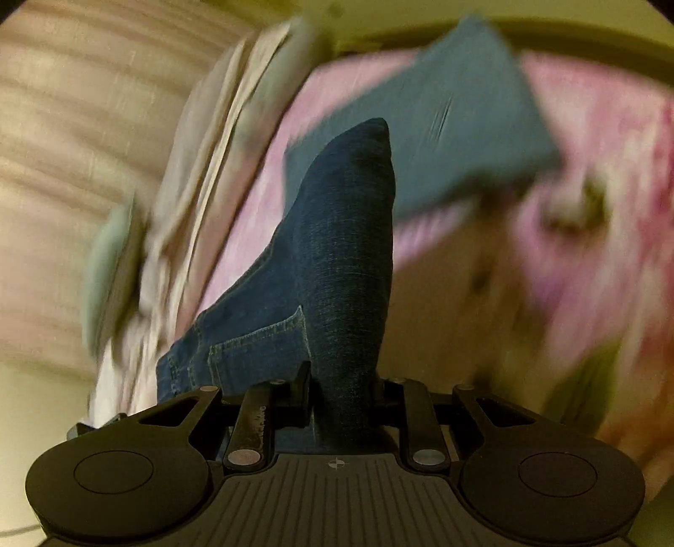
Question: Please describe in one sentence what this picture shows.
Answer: A black gripper holds up a piece of dark blue denim with a stitched pocket, above a pink floral surface on which a folded grey-blue cloth lies.

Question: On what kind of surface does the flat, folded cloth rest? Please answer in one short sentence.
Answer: It rests on a pink, floral-patterned fabric surface that resembles a bed.

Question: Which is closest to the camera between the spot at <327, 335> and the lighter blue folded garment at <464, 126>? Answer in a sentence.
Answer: That would be the spot at <327, 335>.

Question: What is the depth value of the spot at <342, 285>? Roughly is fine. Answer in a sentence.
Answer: It's about 4 in away.

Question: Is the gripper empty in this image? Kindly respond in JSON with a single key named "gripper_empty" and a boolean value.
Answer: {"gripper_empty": false}

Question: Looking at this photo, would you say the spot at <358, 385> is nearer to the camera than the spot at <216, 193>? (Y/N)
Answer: Y

